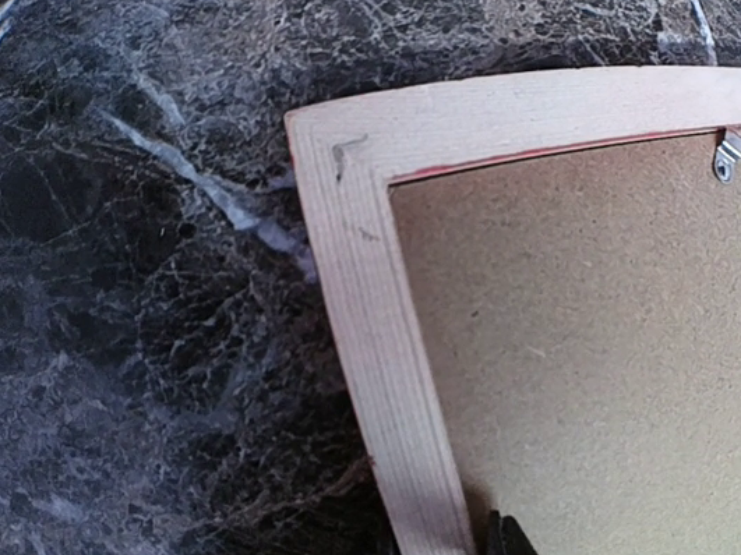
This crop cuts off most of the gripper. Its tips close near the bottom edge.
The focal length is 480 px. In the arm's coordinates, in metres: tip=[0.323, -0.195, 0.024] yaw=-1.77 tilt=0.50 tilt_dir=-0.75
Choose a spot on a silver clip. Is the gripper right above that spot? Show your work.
Silver clip: pixel (729, 151)
Going straight down, the gripper lands at: (441, 538)
Error right in the picture ≈ 0.083 m
Error up in the picture ≈ 0.089 m
Picture right, in the arm's axes = (cos(yaw), sin(yaw)) = (cos(-1.77), sin(-1.77)) = (-0.198, -0.980)
Picture up, in the arm's axes = (-sin(yaw), cos(yaw)) = (0.980, -0.198)
Move = error right * picture right + error up * picture up = 0.083 * (-0.198, -0.980) + 0.089 * (0.980, -0.198) = (0.071, -0.099) m
New position = tip + move = (0.323, -0.195) + (0.071, -0.099) = (0.394, -0.294) m
Length of the move = sqrt(0.071^2 + (-0.099)^2) = 0.122 m
Lined up (within 0.02 m)? 0.122 >= 0.02, so no
